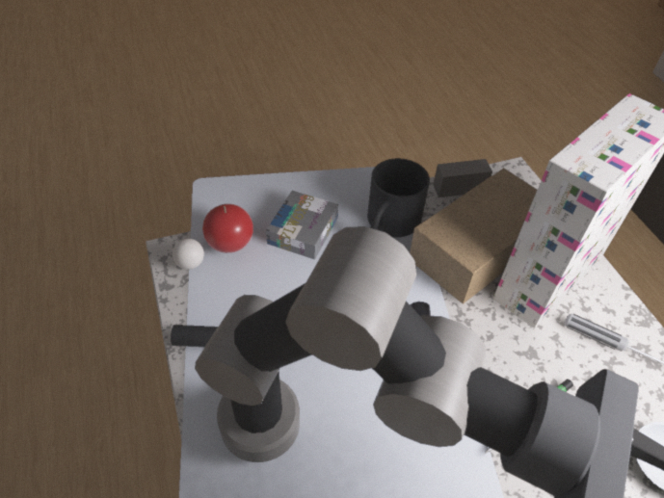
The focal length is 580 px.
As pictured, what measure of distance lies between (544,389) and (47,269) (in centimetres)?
146.4

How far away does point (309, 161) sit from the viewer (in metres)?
1.864

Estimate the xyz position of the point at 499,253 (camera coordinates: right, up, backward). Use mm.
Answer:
(203, -6, -710)

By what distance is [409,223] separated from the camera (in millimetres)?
791

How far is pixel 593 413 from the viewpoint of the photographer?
0.401m

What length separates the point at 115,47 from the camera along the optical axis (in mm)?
2274

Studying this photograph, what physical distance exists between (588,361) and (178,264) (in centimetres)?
51.1

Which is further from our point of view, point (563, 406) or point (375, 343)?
point (563, 406)

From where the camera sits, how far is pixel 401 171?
81.4cm

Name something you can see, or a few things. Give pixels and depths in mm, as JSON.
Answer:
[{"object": "box", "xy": [583, 205], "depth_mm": 569}, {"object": "mug", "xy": [397, 207], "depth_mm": 763}, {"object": "ball", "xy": [188, 253], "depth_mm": 733}]

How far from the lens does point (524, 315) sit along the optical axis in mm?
716

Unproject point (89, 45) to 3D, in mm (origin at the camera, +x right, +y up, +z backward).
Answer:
(-956, 800, -2279)

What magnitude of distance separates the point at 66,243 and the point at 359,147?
3.082 ft

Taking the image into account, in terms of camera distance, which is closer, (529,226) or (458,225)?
(529,226)

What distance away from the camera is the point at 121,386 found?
1.336m

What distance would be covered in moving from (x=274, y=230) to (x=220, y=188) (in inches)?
5.67

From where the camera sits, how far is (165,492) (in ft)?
3.888

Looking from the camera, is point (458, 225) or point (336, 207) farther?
point (336, 207)
